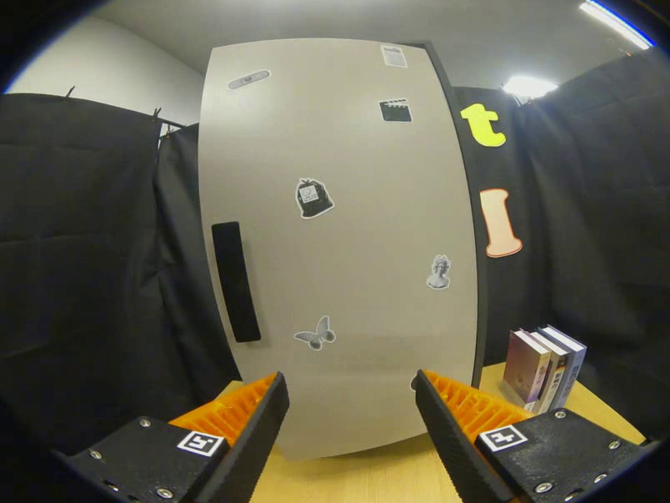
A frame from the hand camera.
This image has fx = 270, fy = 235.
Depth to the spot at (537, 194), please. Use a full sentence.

The spot at (537, 194) sits 34.1 in from the camera.

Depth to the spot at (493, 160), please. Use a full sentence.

The spot at (493, 160) sits 35.5 in from the camera.

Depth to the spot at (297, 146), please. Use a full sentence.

The spot at (297, 146) sits 10.2 in from the camera.

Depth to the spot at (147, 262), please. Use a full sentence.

The spot at (147, 262) sits 35.5 in from the camera.

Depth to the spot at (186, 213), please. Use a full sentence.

The spot at (186, 213) sits 39.4 in from the camera.

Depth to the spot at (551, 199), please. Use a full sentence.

The spot at (551, 199) sits 31.8 in from the camera.

